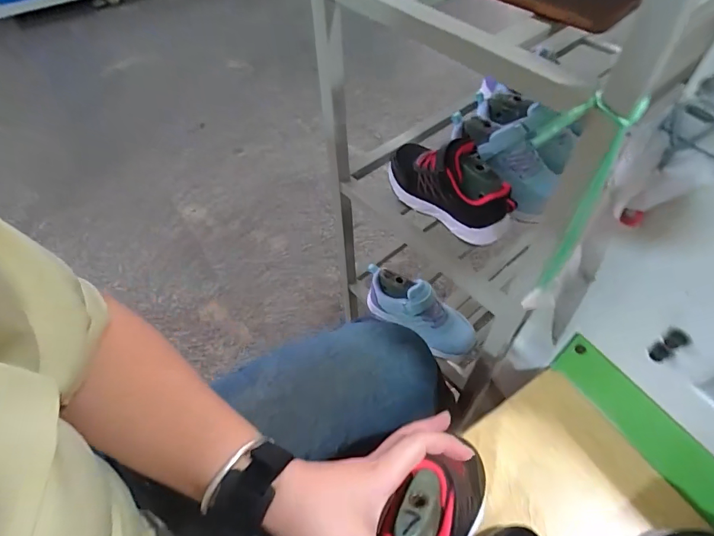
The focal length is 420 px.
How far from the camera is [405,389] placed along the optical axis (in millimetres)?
435

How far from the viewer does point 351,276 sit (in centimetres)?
75.3

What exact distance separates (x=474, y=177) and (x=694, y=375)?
0.264m

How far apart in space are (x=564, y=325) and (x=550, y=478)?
6.13 inches

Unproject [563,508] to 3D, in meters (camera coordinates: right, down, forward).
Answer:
(0.205, 0.239, 0.409)

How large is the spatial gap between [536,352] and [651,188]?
0.915ft

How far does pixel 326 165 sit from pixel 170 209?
0.677 metres

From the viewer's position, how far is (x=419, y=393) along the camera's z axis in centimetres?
43.6

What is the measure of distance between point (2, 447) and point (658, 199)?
15.42 inches

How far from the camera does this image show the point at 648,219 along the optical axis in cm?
29.9

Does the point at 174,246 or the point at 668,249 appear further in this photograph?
the point at 174,246

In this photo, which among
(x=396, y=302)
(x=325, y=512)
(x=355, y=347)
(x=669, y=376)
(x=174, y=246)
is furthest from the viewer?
(x=174, y=246)

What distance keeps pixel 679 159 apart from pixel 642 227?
6.0 centimetres

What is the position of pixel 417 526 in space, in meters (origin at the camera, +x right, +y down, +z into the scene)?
(0.042, 0.181, 0.293)

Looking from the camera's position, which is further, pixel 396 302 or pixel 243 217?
pixel 243 217

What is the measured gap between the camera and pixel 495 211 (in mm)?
447

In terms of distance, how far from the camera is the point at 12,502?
17.9cm

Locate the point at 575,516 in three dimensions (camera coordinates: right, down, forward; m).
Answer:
(0.215, 0.245, 0.406)

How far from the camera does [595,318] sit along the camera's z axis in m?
0.394

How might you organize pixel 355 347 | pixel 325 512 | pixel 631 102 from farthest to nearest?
1. pixel 355 347
2. pixel 325 512
3. pixel 631 102

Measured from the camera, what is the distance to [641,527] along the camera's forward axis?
38.9 cm

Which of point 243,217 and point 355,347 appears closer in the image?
point 355,347

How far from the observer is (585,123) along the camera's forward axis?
251 mm
